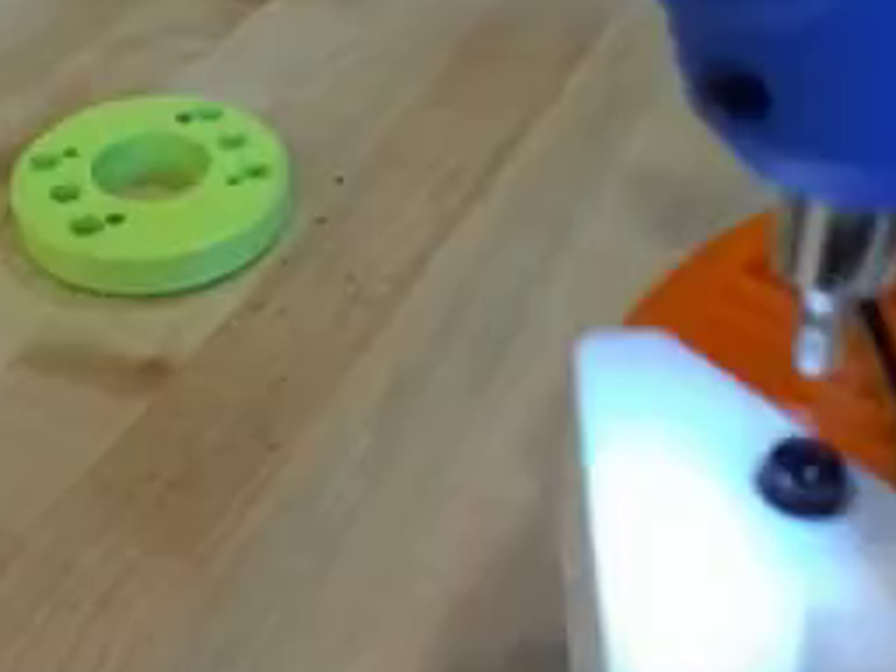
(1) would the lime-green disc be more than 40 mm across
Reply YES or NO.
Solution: YES.
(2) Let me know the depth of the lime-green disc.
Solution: 443 mm.
